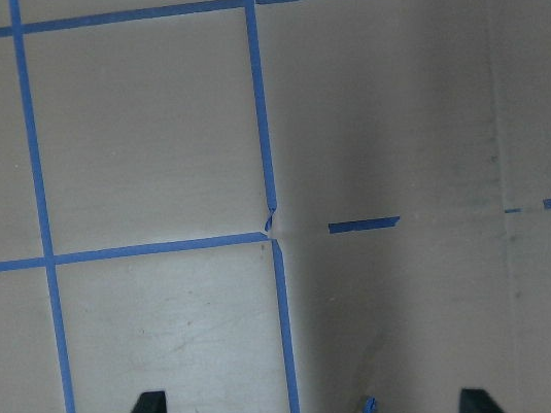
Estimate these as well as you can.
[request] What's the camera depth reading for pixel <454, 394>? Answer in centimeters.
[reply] 50
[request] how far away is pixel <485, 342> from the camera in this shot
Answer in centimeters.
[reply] 50
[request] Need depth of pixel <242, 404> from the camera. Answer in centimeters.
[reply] 51
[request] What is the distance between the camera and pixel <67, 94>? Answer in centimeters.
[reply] 50
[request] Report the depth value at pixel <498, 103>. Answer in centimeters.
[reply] 49
